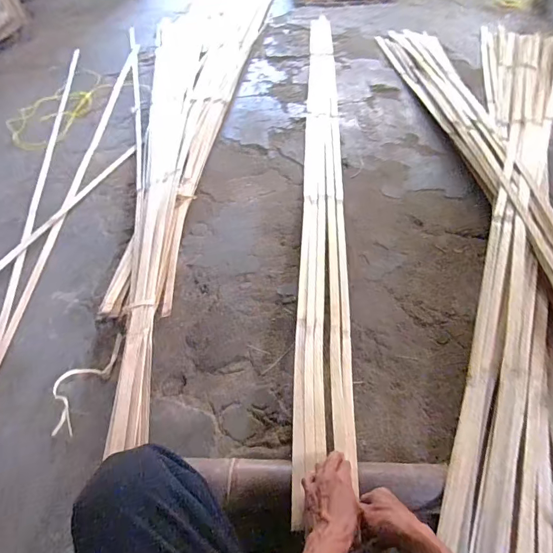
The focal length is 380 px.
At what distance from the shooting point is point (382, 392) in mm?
701

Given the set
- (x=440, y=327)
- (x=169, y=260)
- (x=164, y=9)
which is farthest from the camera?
(x=164, y=9)

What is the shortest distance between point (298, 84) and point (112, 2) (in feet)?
3.713

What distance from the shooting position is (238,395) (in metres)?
0.722

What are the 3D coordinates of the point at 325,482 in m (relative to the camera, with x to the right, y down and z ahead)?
(0.064, 0.270, 0.499)

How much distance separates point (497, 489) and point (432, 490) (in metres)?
0.105

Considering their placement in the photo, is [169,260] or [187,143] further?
[187,143]

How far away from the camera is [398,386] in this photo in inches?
27.86

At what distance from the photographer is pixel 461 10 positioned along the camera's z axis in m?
1.565

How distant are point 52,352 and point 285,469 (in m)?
0.521

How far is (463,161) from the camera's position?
1.027 meters

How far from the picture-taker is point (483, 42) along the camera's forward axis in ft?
4.734

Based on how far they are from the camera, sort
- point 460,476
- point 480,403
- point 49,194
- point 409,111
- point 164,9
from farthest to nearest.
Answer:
point 164,9
point 409,111
point 49,194
point 480,403
point 460,476

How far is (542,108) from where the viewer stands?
3.535ft

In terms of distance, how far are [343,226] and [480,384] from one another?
1.508 ft

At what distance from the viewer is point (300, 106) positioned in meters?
1.269

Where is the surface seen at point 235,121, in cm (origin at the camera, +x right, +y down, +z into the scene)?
(-13.4, -50.7, 124.8)

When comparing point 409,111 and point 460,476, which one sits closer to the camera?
point 460,476

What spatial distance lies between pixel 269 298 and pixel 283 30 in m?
1.310

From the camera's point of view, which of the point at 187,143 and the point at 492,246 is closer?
the point at 492,246

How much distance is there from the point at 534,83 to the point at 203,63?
3.684 ft

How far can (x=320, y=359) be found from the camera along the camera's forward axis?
2.305ft

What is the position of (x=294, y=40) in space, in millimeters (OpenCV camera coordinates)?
(73, -957, 1542)
